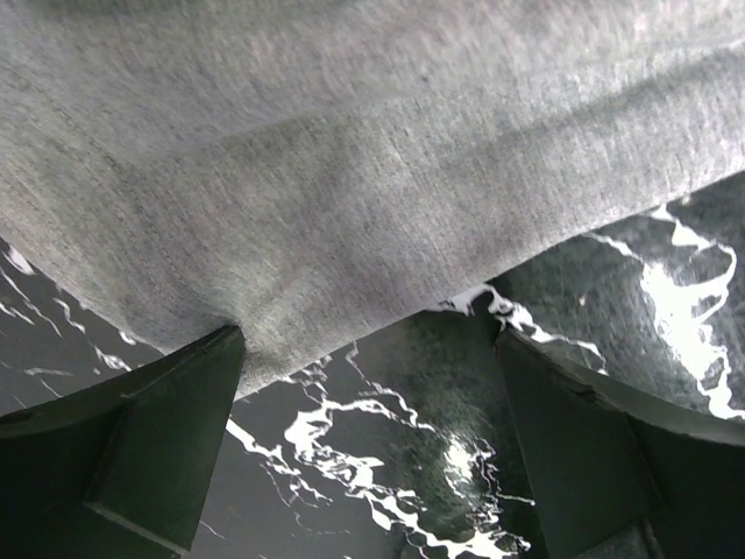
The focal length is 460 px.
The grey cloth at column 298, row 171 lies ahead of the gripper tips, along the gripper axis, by 0.8 in.
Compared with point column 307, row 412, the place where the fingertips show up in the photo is higher.
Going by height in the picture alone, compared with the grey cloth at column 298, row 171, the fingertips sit lower.
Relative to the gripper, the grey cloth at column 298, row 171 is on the left.
